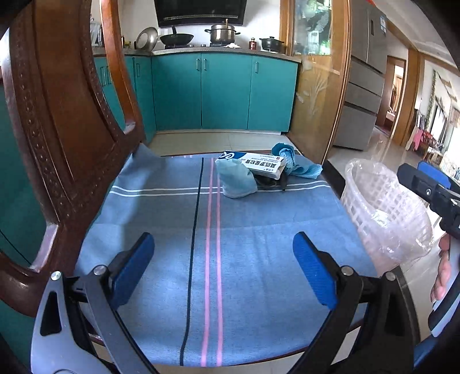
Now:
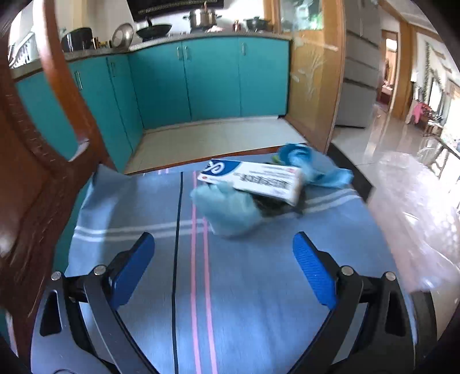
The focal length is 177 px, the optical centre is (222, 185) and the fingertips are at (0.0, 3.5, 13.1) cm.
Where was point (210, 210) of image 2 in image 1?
[226, 173]
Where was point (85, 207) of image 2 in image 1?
[122, 173]
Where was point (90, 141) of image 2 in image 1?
[136, 124]
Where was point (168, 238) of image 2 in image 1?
[191, 195]
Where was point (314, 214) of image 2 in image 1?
[293, 191]
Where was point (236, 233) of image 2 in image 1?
[240, 196]
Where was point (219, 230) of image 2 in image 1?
[229, 191]
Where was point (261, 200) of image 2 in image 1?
[257, 178]
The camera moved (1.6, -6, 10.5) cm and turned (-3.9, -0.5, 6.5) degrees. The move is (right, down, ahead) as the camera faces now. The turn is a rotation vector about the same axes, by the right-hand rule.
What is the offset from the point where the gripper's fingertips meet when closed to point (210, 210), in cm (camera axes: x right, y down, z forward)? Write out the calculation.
Match in image 1: (226, 173)
Lens distortion: small
With the camera's turn undone = (226, 173) rotated by (3.9, 0.5, -6.5) degrees = (225, 160)
Disparity in y = 160 - 210 = -50 px
Pixels from centre = 160 - 185 = -25 px
Depth = (focal length × move down - pixels from centre × move ahead) / disparity = (177 × (-6) - (-25) × 10.5) / (-50) = (-1062 - (-262.5)) / (-50) = -799.5 / (-50) = 16.0 cm
Right of the camera = (x - centre x) × depth / focal length = (210 - 222) × 16.0 / 177 = -1.1 cm
Down from the camera = (y - centre y) × depth / focal length = (210 - 185) × 16.0 / 177 = 2.3 cm
From the fingertips = (right, down, depth) - fingertips = (-1.1, 2.3, 16.0) - (0.0, 3.5, 13.1) = (-1.1, -1.2, 2.9) cm
Is that point where the fingertips would close? no
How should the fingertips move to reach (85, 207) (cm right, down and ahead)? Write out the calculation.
Match in image 1: (122, 173)
Lens distortion: too large to triangulate
Depth by eye ≈ 22.5 cm
Right of the camera ≈ -22.6 cm
Down from the camera ≈ 3.6 cm
From the fingertips = (right, down, depth) - fingertips = (-22.6, 3.6, 22.5) - (0.0, 3.5, 13.1) = (-22.6, 0.1, 9.4) cm
Is that point where the fingertips would close? no
